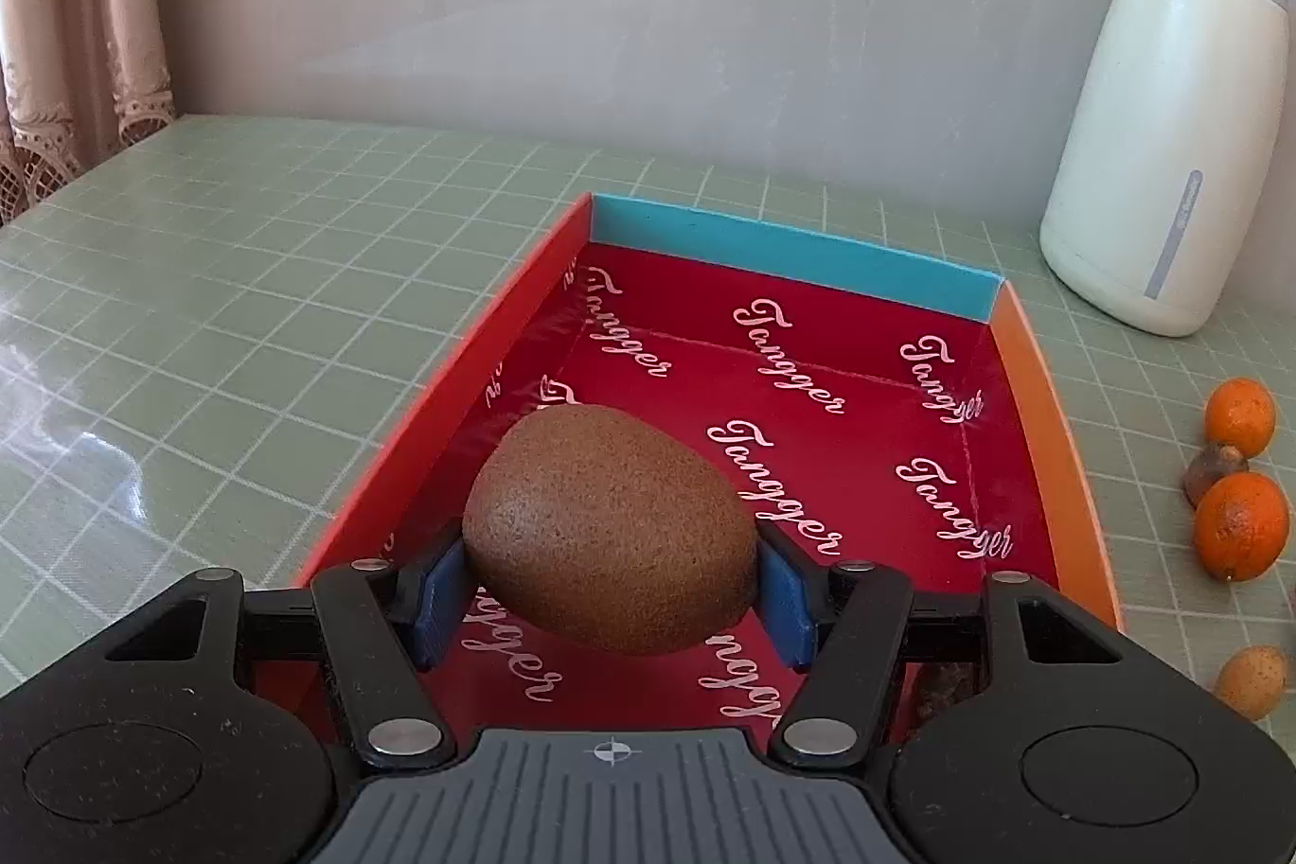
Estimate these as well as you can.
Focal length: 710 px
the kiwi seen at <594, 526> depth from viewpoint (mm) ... 118
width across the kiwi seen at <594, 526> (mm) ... 55
